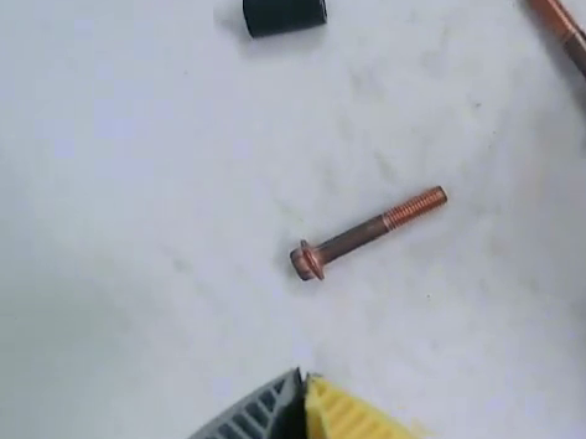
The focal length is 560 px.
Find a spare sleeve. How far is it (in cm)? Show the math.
Location: (285, 8)
Edges: (244, 18), (325, 2)
Size in the image = sqrt((325 - 244)**2 + (18 - 2)**2) = 83 px
Actual size ~ 3.4 cm
Depth = focal length * actual size / size in the image = 560 * 3.4 / 83 = 22.9 cm
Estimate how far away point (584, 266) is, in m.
0.242
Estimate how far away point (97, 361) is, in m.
0.272
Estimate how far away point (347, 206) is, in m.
0.250
